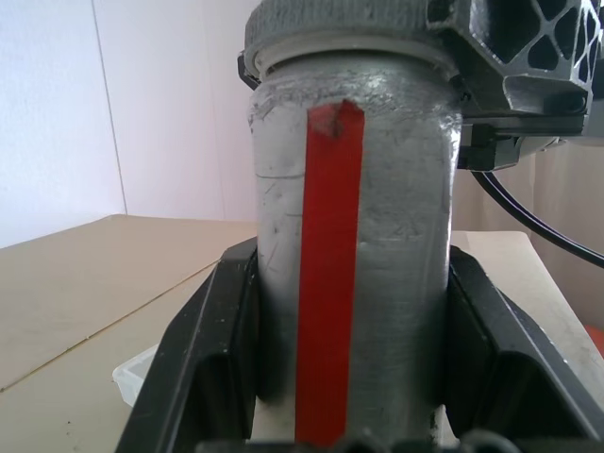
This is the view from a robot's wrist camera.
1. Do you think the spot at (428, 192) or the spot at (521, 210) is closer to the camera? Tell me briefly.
That would be the spot at (428, 192).
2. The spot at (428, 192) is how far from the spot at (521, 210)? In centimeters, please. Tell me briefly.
About 14.9 cm, straight-line.
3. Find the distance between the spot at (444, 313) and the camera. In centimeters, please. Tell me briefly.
Depth: 7.0 cm.
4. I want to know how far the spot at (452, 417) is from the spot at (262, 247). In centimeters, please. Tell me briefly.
I get 4.8 cm.
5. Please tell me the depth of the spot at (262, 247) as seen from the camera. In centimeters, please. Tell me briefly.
I'd estimate 7.2 cm.
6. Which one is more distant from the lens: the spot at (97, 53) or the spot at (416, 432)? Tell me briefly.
The spot at (97, 53) is farther.
